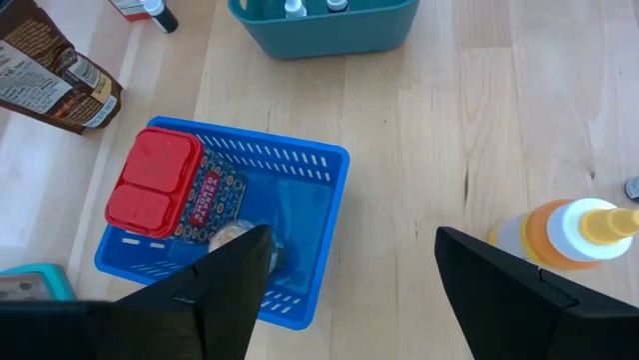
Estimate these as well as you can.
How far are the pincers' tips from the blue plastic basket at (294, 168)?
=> approx. 15 cm
